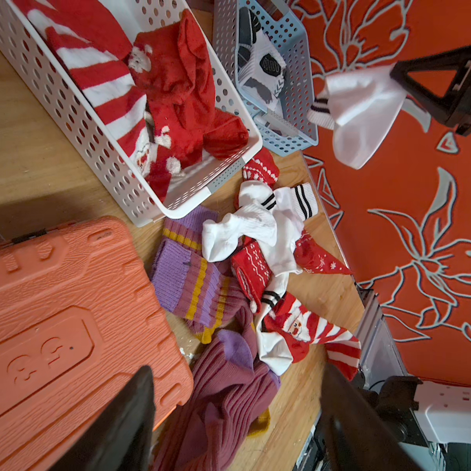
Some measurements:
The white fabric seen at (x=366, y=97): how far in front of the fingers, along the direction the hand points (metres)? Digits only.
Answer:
0.241
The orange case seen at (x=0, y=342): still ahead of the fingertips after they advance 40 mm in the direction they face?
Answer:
yes
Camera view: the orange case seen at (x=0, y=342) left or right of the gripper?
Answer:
left
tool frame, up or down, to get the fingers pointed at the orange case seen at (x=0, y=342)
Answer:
down
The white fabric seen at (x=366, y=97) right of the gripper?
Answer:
yes
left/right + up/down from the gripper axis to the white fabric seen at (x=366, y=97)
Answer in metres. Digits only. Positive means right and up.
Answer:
0.136, 0.077
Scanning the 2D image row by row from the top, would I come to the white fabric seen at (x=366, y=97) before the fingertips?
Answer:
yes
